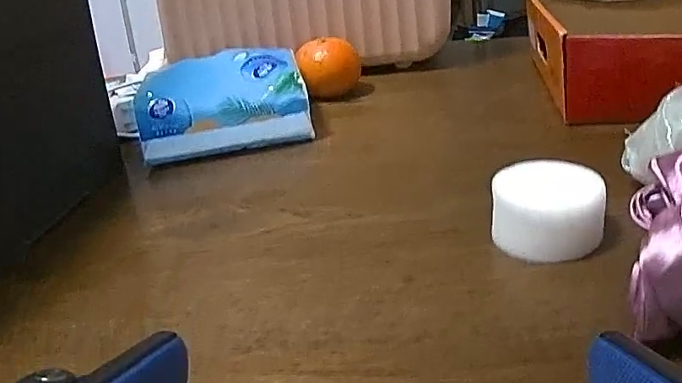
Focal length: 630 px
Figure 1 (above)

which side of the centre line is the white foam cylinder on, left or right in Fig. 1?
right

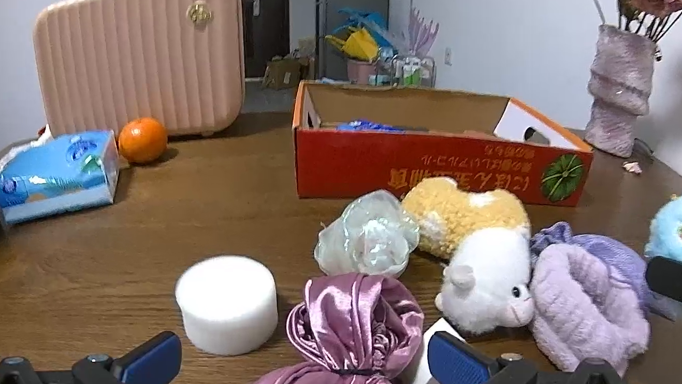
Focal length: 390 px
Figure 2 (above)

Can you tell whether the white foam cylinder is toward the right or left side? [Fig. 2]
left

